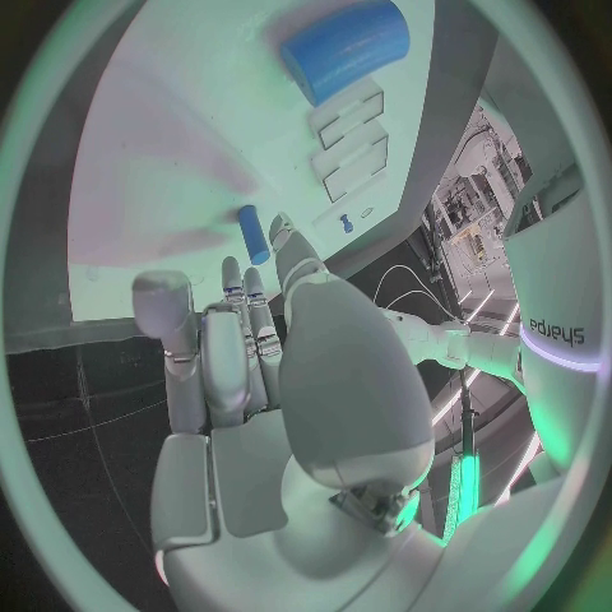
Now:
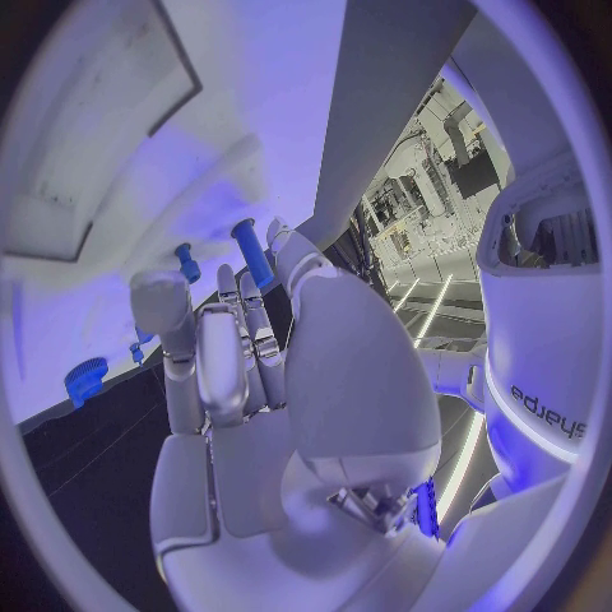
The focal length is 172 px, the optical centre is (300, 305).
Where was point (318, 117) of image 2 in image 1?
[405, 162]
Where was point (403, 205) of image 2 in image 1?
[477, 207]
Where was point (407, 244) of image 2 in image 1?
[481, 249]
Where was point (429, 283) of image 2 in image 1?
[503, 297]
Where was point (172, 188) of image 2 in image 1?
[353, 189]
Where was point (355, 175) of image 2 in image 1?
[424, 184]
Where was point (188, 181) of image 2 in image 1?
[358, 188]
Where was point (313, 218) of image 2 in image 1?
[397, 212]
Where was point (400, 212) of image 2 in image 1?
[474, 214]
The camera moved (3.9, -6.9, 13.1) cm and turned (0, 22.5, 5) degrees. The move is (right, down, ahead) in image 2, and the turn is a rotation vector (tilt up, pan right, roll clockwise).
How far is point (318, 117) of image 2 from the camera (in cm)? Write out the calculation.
Same point in image 1: (405, 162)
Lens distortion: too large to triangulate
Estimated depth ≈ 8.3 cm
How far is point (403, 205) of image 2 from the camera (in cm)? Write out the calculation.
Same point in image 1: (477, 207)
Lens distortion: too large to triangulate
Estimated depth ≈ 270.2 cm
